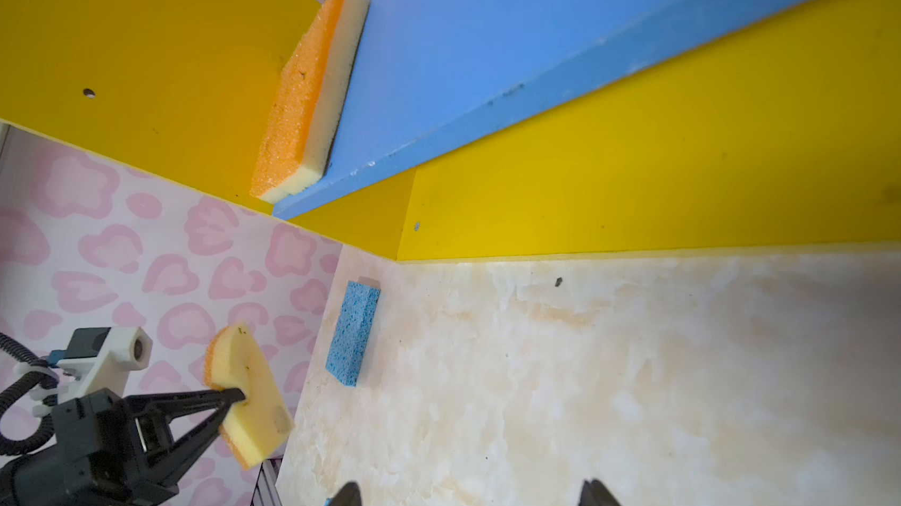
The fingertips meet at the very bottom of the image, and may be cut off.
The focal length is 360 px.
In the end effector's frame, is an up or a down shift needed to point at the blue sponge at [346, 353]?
Down.
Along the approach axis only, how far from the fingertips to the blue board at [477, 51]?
Approximately 7.4 centimeters.
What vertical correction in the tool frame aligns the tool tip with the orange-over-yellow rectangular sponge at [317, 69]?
Up 10.6 centimeters.
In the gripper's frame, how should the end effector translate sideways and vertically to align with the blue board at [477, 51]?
Right 0.5 centimeters; up 10.2 centimeters.
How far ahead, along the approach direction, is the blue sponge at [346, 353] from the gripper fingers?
Approximately 31.4 centimeters.
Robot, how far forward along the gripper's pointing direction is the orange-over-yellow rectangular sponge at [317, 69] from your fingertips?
Approximately 19.0 centimeters.
